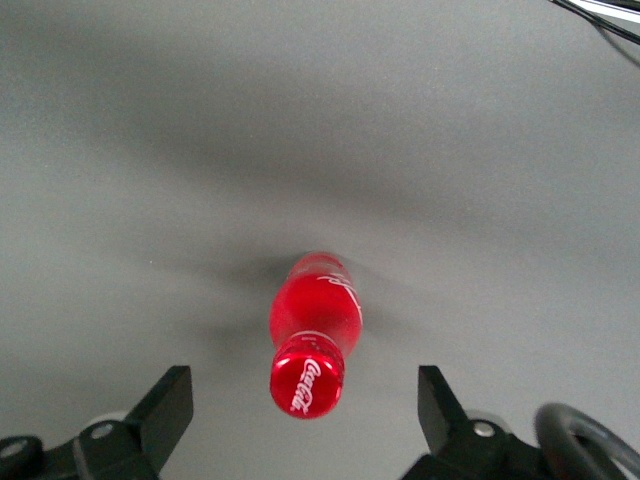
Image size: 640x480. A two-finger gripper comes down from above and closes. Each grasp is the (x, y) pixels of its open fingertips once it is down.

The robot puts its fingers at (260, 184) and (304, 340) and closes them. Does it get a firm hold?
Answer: No

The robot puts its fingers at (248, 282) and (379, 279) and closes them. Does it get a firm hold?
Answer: No

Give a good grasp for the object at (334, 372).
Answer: [[253, 351], [367, 351]]

